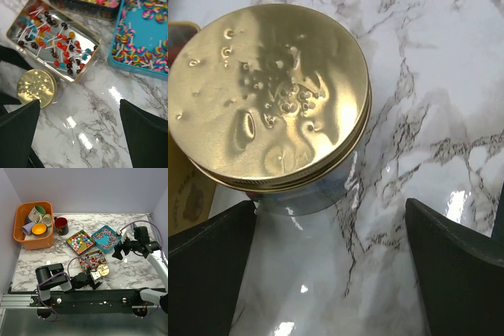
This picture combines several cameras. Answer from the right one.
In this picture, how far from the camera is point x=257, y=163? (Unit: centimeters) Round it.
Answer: 10
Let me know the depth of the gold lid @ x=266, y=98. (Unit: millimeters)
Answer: 106
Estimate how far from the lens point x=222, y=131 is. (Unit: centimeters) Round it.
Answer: 10
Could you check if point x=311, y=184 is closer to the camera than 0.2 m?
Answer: Yes
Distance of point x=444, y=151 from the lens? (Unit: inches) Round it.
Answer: 6
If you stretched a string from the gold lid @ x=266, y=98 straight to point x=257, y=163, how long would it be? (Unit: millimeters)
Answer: 27
